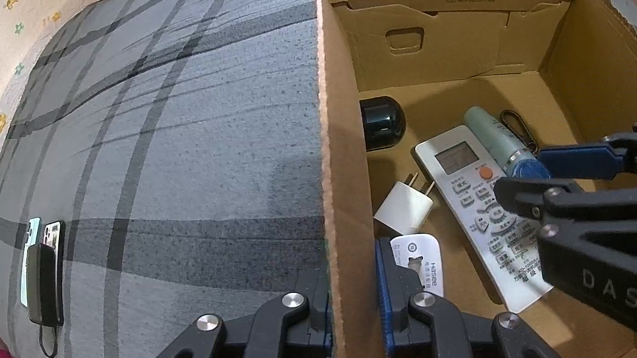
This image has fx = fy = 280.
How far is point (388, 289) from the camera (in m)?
0.085
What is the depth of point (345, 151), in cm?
10.9
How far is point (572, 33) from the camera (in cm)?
16.7
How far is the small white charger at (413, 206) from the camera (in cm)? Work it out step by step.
Physical size ≈ 2.7 cm
Edge pixels: (390, 192), (428, 215)
Size in pixels = √((428 - 390)² + (215 - 192)²) = 44 px
Distance from the camera = focal length × physical size / size in pixels = 280 × 2.7 / 44 = 17.2 cm
